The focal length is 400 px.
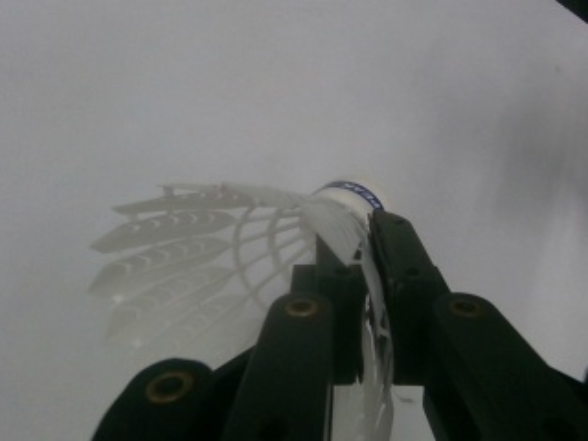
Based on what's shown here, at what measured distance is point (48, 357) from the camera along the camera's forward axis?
0.135m

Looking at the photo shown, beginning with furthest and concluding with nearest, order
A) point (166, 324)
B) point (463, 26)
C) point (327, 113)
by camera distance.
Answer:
point (463, 26)
point (327, 113)
point (166, 324)

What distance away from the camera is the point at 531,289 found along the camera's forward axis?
19.8 cm

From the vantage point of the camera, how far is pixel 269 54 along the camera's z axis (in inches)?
8.32

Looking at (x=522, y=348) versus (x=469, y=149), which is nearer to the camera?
(x=522, y=348)

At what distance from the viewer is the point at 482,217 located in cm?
20.8

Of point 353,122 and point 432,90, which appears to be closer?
point 353,122

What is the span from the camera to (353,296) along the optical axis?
82 millimetres

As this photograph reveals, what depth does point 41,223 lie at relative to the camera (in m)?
0.150

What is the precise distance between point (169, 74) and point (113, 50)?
2.6 centimetres

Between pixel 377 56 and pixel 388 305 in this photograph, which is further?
pixel 377 56

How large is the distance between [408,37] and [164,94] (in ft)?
0.518

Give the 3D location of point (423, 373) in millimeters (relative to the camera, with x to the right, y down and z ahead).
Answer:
(25, 30, 76)

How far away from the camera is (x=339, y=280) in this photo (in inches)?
3.26

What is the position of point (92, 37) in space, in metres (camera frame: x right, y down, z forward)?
(-0.091, -0.083, 0.186)

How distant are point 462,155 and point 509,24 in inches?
5.65

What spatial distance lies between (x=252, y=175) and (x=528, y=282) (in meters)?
0.152

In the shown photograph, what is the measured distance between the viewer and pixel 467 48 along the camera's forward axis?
0.856 ft

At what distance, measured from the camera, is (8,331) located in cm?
13.5

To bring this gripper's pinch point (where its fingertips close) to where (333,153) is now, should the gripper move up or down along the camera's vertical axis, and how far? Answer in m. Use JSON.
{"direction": "up", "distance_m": 0.041}

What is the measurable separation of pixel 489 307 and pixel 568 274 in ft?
0.599

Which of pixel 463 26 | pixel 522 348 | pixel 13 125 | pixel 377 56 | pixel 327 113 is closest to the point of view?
pixel 522 348

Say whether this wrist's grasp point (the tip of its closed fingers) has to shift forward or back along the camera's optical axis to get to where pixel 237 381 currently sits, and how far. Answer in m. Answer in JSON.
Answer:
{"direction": "back", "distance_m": 0.046}

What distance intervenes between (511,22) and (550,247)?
18.1cm

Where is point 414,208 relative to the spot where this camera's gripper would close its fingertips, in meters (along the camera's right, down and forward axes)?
(0.043, -0.013, 0.085)

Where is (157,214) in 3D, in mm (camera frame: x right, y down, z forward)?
(-54, -3, 162)

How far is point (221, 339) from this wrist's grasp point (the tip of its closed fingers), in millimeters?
64
